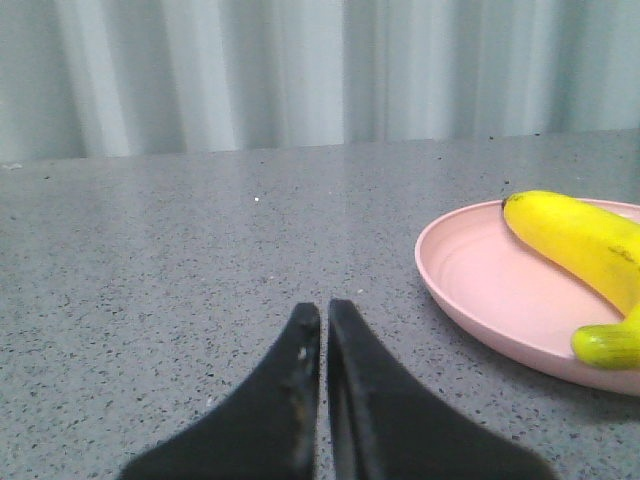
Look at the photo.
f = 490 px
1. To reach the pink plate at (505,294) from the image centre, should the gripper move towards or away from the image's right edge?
towards
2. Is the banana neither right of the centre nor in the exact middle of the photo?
no
